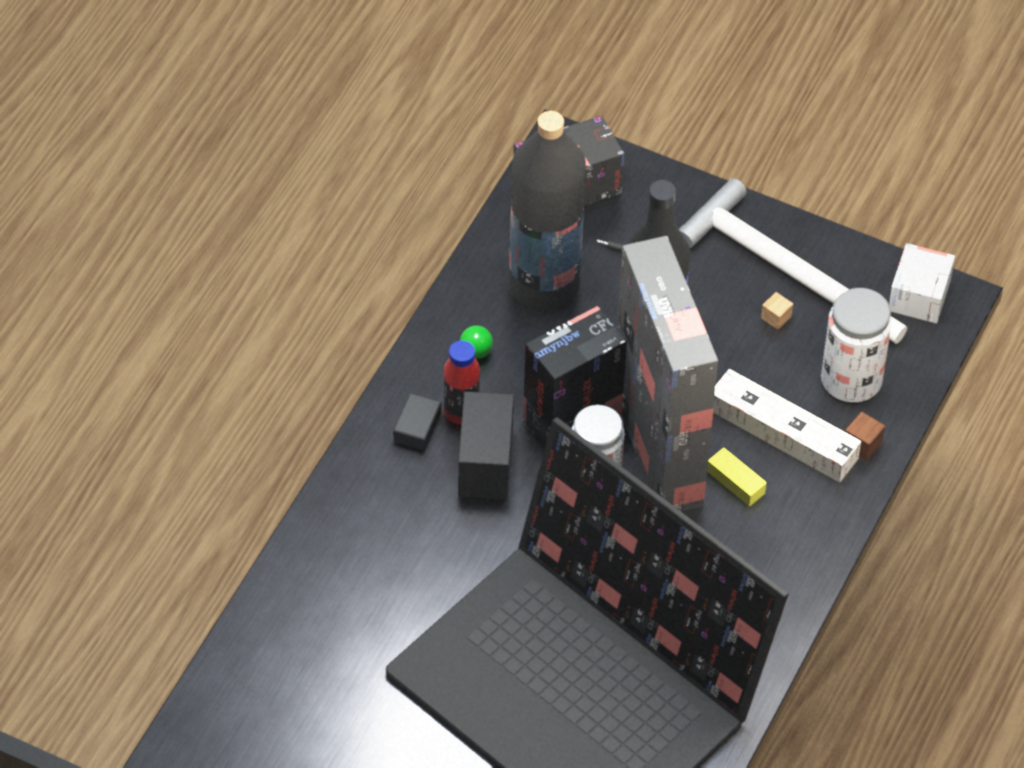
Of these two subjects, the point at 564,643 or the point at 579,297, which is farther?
the point at 579,297

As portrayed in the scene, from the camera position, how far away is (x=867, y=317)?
4709mm

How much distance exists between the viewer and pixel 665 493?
15.318 feet

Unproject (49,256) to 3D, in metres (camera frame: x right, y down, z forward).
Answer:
(-0.675, -0.186, 5.790)

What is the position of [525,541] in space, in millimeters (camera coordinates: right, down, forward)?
(16, 185, 4649)

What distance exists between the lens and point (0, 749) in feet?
13.35

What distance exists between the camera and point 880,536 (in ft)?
18.13

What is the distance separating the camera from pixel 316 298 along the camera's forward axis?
18.878 ft

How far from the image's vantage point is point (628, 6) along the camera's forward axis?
240.01 inches

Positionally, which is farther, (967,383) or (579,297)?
(967,383)

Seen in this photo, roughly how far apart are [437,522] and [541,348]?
24.4 centimetres

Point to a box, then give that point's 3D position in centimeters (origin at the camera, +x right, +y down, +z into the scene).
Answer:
(485, 445), at (-3.1, 7.2, 467.4)

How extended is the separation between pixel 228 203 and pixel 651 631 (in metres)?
1.52

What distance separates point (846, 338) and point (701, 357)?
0.969 feet

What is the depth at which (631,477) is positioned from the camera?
447.5 centimetres

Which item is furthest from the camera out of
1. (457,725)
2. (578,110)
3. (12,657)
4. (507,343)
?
(578,110)

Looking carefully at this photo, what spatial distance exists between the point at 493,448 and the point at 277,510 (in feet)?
3.02

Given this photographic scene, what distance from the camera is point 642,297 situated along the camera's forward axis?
14.881ft
